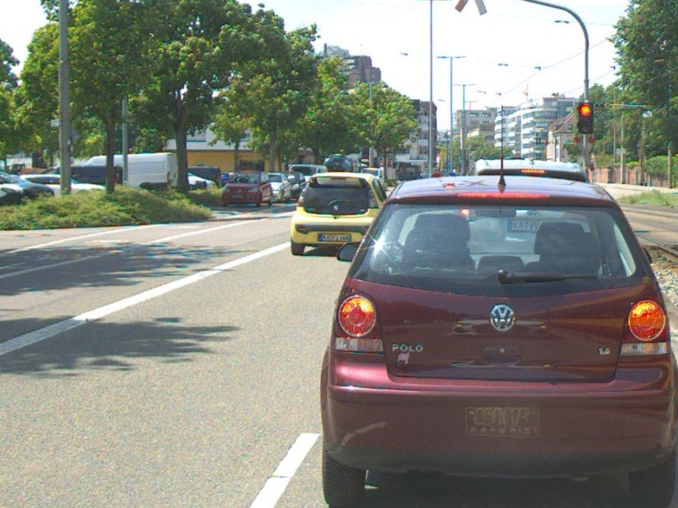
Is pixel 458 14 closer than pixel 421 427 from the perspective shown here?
No

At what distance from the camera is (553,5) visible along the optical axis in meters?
29.3

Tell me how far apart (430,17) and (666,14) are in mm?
15704

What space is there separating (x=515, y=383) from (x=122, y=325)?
777 cm

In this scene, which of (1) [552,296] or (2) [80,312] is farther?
(2) [80,312]

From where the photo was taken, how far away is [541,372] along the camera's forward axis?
202 inches

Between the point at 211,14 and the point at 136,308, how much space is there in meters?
38.0

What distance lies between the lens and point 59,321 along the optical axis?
41.4 feet

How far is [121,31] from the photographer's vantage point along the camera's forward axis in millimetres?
41738

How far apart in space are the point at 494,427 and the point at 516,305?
0.49m

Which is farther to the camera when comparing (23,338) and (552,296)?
(23,338)

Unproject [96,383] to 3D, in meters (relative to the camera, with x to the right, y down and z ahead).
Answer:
(-1.69, 0.86, 9.07)

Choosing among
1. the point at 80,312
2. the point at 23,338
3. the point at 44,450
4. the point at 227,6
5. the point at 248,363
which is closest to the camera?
the point at 44,450

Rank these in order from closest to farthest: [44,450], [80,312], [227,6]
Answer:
[44,450], [80,312], [227,6]

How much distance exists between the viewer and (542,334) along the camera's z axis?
5105 mm

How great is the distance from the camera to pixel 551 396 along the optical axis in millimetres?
5074

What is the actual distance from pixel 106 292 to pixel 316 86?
197 feet

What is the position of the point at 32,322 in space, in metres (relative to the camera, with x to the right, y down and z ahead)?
(-2.98, 0.62, 12.67)

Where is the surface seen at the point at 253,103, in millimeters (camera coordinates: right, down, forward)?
(-4349, -7287, 63313)

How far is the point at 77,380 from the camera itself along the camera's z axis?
9198 mm

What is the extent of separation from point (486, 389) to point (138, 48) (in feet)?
125

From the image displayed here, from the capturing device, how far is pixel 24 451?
6947mm

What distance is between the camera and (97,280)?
17.7m
